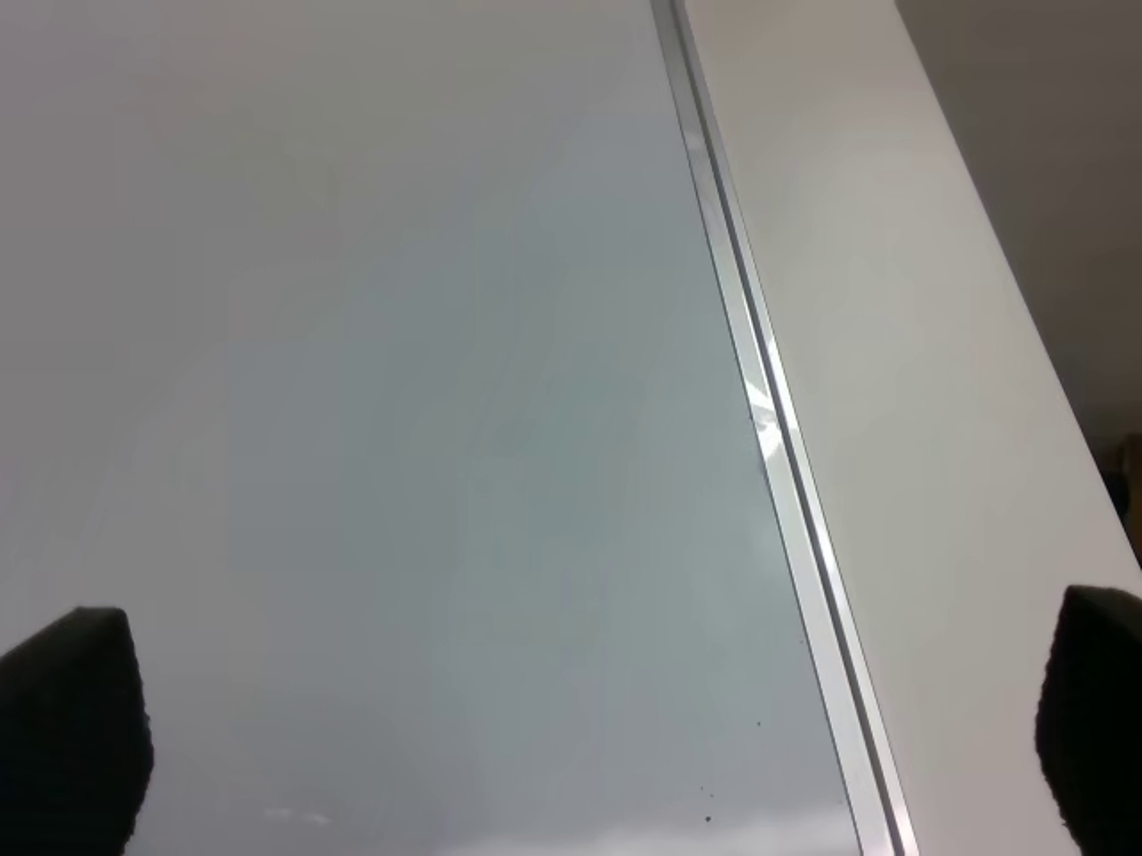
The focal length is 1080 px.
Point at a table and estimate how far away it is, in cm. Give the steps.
Location: (928, 357)
Opposite edges: (796, 451), (1057, 379)
Apparent span = √((1057 − 796)² + (451 − 379)²) = 271 px
Physical span ≈ 11.6 cm
Depth = focal length × physical span ÷ apparent span = 1080 × 11.6 ÷ 271 = 46.2 cm
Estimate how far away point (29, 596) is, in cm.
38.7
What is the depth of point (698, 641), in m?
0.384
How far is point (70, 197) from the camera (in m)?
0.512
